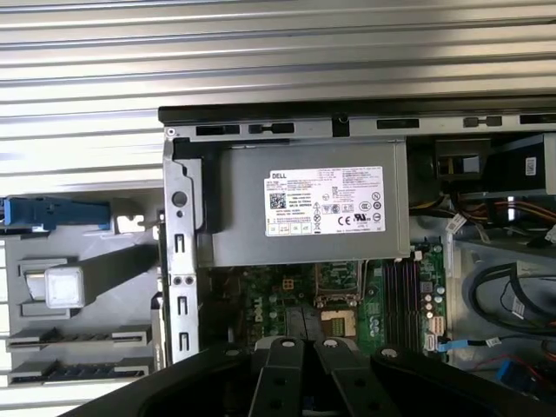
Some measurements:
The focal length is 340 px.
- Checking: how far is the surface at (x=143, y=243) from my camera right now?
A. 37.1 centimeters
B. 115.5 centimeters
C. 65.4 centimeters
- A
- I'm checking: the surface at (x=361, y=226) further than 40 centimeters from the camera?
A. No
B. Yes
- A
- Camera-to-surface at (x=446, y=77) range?
A. 68.6 centimeters
B. 37.7 centimeters
- B
- What is the true 3D distance from the surface at (x=13, y=127) to the surface at (x=446, y=77)?
A. 48.3 centimeters
B. 83.9 centimeters
- A
- Checking: how far is the surface at (x=347, y=394) from my camera right now?
A. 16.2 centimeters
B. 8.3 centimeters
C. 31.5 centimeters
- B
- Distance from camera to the surface at (x=13, y=127) minus distance to the surface at (x=43, y=225): what is it?
A. 27.8 centimeters
B. 6.5 centimeters
C. 3.1 centimeters
D. 13.4 centimeters
- D
- From where this photo was taken, how far away is the surface at (x=273, y=248)?
A. 22.3 centimeters
B. 48.1 centimeters
- A
- Distance between the surface at (x=273, y=248) and the surface at (x=43, y=225) please
A. 16.5 centimeters
B. 30.4 centimeters
- A
